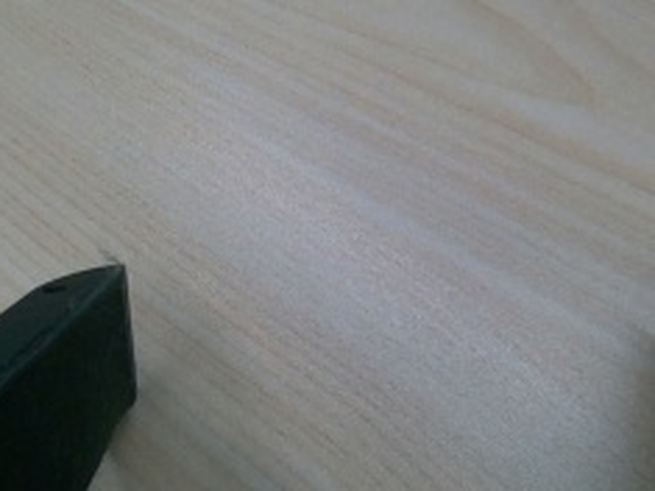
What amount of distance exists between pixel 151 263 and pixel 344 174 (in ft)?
0.13

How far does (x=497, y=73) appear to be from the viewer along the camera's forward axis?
0.13 m

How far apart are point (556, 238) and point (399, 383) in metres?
0.04

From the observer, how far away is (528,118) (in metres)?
0.12

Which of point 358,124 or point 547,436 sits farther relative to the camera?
point 358,124

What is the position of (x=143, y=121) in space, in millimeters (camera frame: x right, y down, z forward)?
(-38, -26, 126)

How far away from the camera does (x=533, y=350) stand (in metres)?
0.10

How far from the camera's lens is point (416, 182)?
117 millimetres

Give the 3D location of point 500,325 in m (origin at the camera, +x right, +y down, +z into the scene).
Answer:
(0.030, 0.014, 0.103)

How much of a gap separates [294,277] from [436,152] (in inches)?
1.52

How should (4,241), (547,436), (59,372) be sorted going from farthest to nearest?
(4,241) > (547,436) > (59,372)

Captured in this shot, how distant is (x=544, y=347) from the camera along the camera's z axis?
0.331ft

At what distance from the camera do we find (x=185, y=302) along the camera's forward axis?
0.11 m

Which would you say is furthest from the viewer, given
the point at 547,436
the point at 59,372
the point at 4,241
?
the point at 4,241

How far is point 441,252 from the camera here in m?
0.11

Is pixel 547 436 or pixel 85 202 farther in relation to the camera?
pixel 85 202

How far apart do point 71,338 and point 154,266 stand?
44mm

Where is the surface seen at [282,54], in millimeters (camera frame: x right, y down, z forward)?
(-10, -42, 134)

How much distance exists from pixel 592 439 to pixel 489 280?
31mm

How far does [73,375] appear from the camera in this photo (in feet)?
0.22

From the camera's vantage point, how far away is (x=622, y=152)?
118mm

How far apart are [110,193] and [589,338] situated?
0.302 feet

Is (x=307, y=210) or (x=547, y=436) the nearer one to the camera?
(x=547, y=436)
